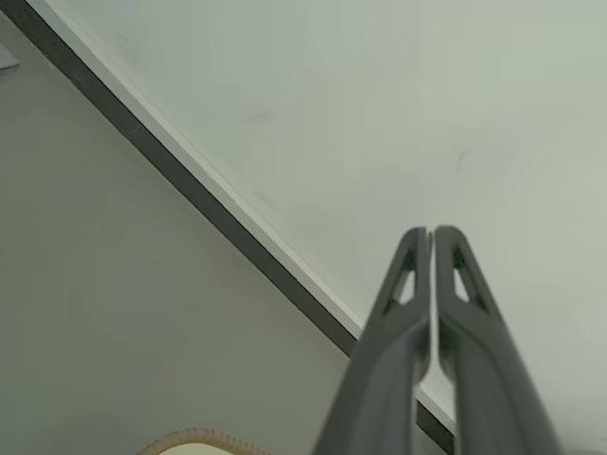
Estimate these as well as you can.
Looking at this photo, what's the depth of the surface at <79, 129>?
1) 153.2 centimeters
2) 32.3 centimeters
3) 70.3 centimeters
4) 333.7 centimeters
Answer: 3) 70.3 centimeters
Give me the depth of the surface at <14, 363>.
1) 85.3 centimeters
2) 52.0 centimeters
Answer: 2) 52.0 centimeters
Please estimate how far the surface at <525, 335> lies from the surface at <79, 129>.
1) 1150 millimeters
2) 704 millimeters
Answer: 2) 704 millimeters
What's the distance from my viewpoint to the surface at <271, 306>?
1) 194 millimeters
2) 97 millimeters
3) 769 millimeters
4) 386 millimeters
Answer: 3) 769 millimeters
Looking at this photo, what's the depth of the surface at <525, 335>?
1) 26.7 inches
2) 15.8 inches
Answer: 1) 26.7 inches
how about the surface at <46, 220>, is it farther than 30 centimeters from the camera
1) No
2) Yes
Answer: 2) Yes
